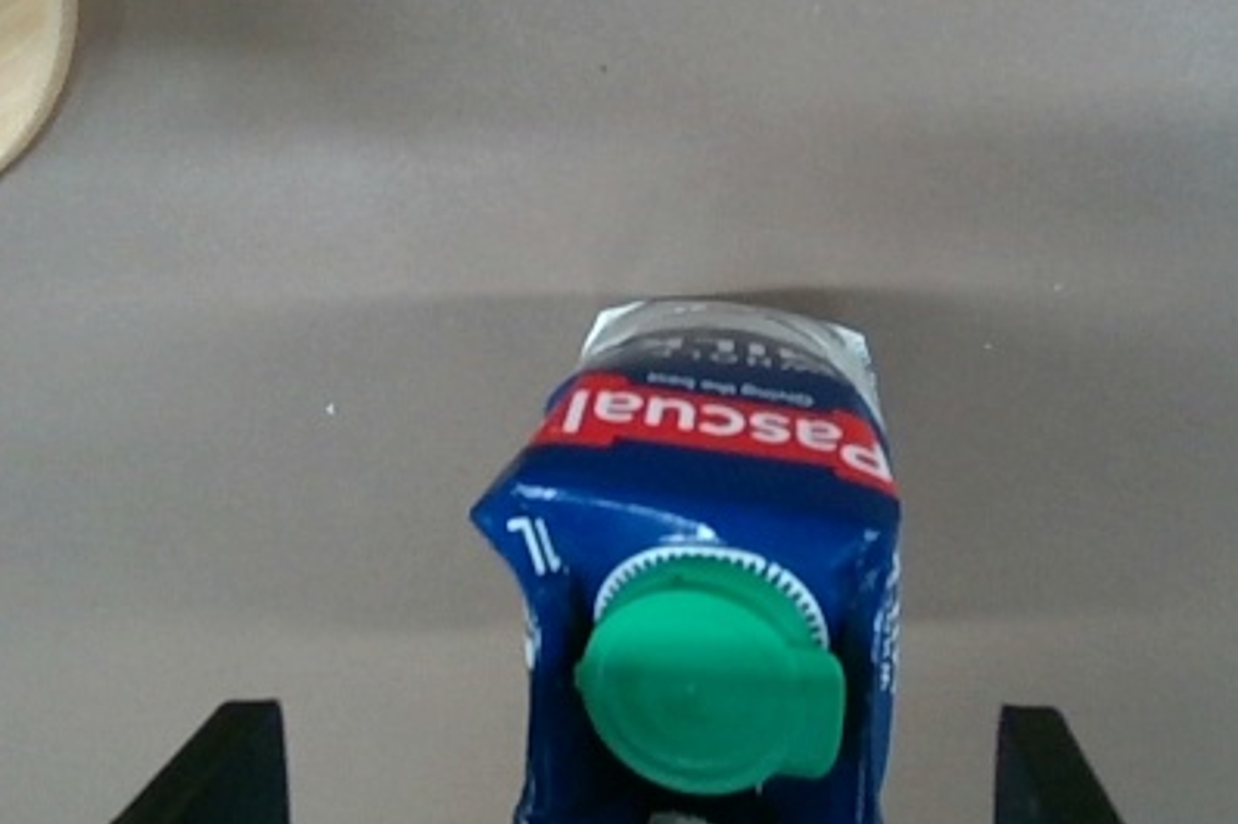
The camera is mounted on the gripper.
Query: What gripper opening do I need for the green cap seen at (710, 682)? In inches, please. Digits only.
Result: 1.4
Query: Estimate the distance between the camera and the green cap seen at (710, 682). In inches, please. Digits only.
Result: 6.1
